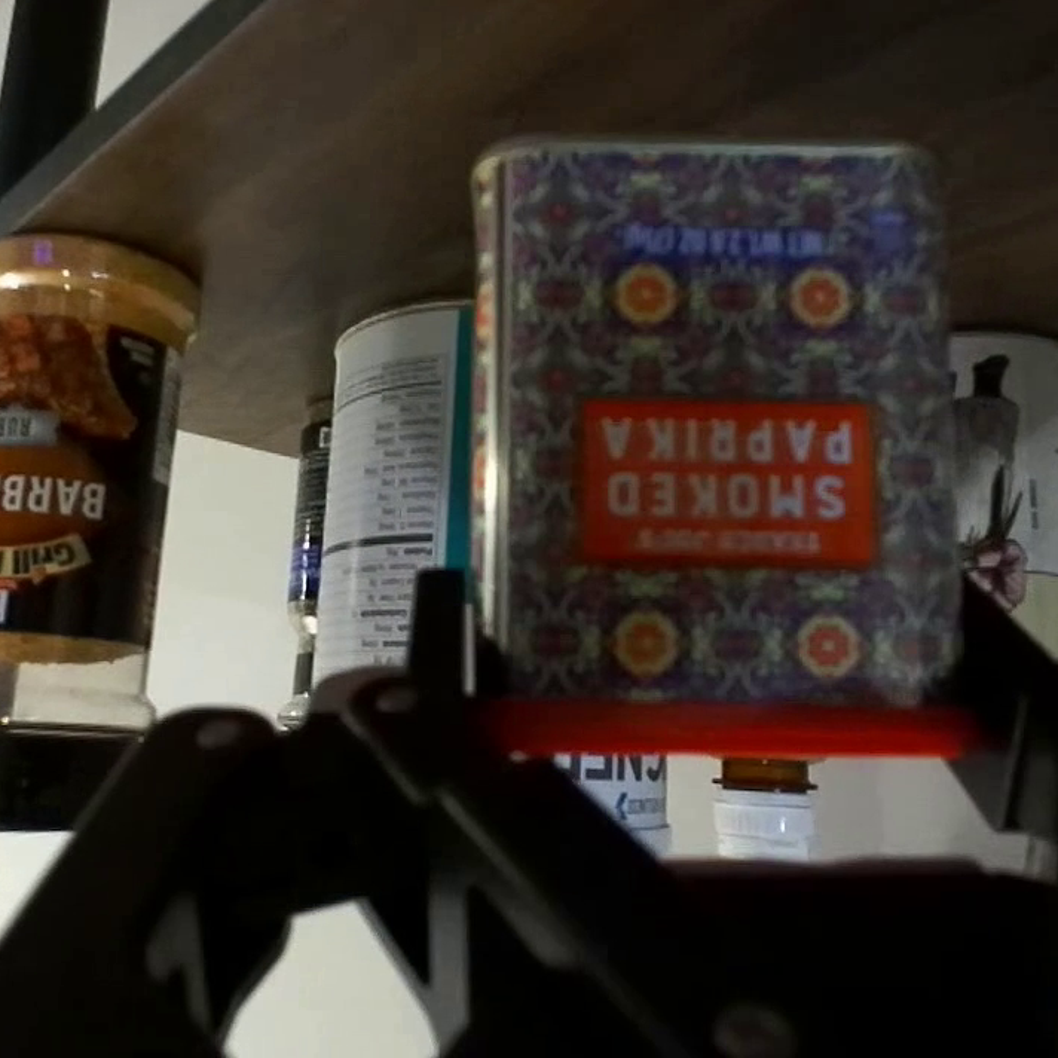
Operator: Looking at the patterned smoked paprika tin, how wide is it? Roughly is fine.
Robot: about 6cm
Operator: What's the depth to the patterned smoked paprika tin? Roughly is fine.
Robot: about 14cm
